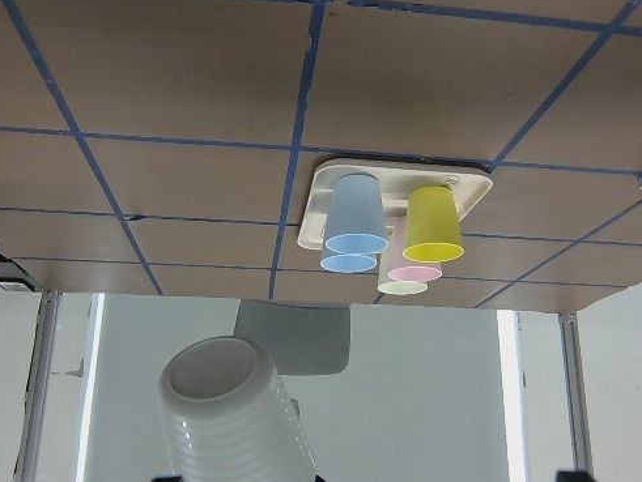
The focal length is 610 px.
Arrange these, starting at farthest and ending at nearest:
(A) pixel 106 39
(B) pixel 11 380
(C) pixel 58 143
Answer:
1. (B) pixel 11 380
2. (C) pixel 58 143
3. (A) pixel 106 39

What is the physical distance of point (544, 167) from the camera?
728 millimetres

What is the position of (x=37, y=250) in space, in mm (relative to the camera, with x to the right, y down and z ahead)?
(-477, 16, 1019)

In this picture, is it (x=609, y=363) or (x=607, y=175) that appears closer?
(x=607, y=175)

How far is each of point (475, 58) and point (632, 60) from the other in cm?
13.6

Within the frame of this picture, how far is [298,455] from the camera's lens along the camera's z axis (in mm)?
386

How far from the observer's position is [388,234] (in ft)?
2.926

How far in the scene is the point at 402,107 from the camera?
1.995 ft

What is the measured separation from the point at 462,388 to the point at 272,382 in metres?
2.120

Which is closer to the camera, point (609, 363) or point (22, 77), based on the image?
point (22, 77)

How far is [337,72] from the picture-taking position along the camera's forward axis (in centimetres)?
55.3

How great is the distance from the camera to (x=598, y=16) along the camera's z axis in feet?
1.578

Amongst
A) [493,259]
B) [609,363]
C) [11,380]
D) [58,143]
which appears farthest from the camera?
[609,363]

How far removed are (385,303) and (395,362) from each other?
105.0cm

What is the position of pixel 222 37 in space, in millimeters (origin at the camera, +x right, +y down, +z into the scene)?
(-81, -168, 510)

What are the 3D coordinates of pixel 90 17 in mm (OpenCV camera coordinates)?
(-181, -176, 487)

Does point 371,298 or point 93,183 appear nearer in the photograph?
point 93,183

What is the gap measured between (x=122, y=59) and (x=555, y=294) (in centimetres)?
102.1

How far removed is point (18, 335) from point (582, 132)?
7.144 feet

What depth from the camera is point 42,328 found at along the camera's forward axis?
123.4cm

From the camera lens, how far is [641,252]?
1.011 metres

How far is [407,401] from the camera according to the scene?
7.593 feet

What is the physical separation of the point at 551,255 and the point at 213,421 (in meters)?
0.820
